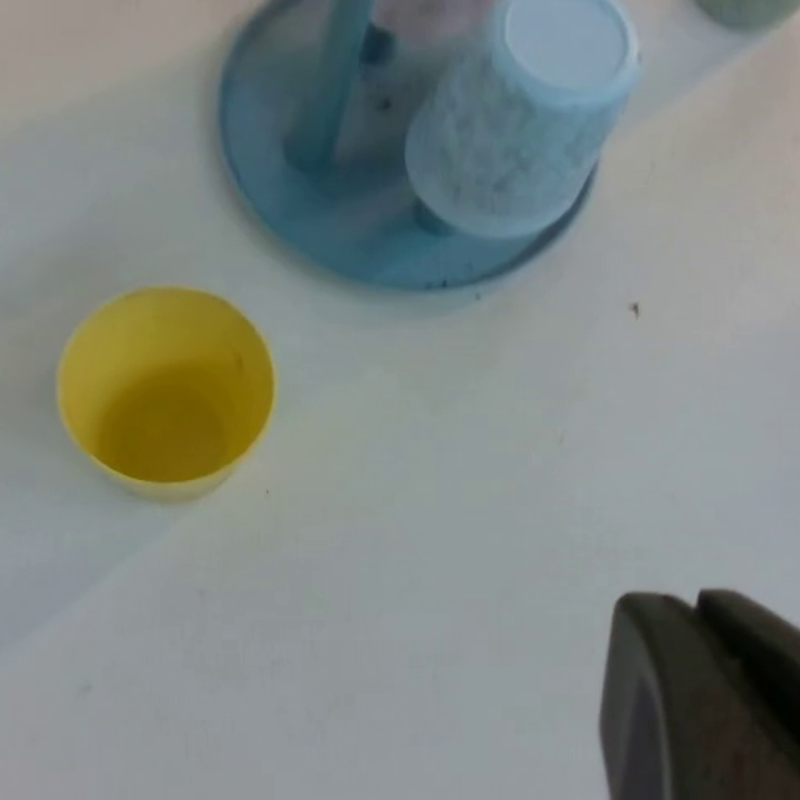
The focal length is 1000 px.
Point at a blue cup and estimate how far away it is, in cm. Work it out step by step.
Position in the image: (519, 117)
Opposite edges: (457, 60), (596, 163)
Apparent size = √((596 - 457)² + (163 - 60)²) = 173 px
True size ≈ 6.7 cm
Distance = focal length × true size / apparent size = 1000 × 6.7 / 173 = 38.7 cm
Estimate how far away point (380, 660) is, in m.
0.427
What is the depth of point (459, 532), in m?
0.446
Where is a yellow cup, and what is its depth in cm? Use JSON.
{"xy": [165, 392], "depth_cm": 44.5}
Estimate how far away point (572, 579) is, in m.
0.443
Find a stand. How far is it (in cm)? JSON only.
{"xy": [270, 150], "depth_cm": 49.7}
